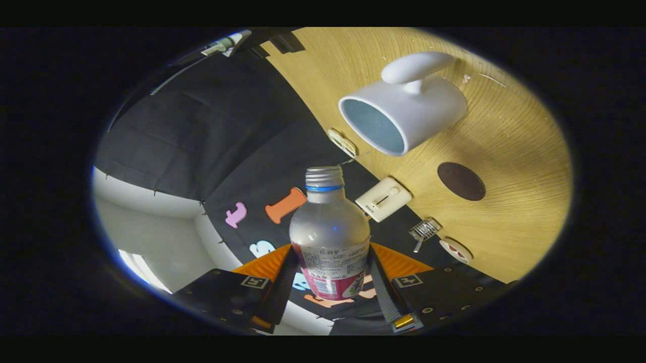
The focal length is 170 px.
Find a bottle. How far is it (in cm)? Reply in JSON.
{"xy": [328, 226], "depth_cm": 10.1}
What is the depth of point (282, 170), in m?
0.793
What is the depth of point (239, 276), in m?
0.073
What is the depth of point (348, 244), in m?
0.101
